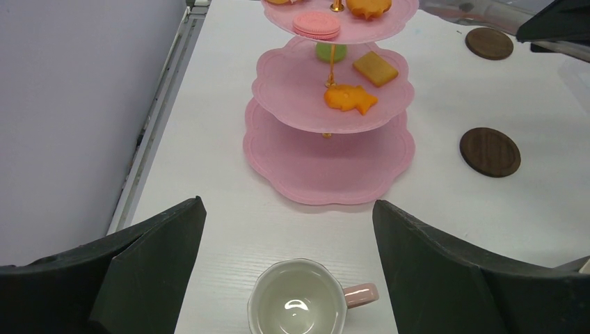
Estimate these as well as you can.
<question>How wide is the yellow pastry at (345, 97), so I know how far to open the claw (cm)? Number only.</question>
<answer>3.0</answer>
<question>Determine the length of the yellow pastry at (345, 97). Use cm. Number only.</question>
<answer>6.1</answer>
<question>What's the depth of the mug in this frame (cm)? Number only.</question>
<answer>29.3</answer>
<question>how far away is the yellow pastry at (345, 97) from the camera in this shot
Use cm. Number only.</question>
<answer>35.7</answer>
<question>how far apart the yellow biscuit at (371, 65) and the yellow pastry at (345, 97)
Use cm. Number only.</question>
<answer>7.6</answer>
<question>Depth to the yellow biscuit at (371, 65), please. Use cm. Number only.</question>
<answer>39.6</answer>
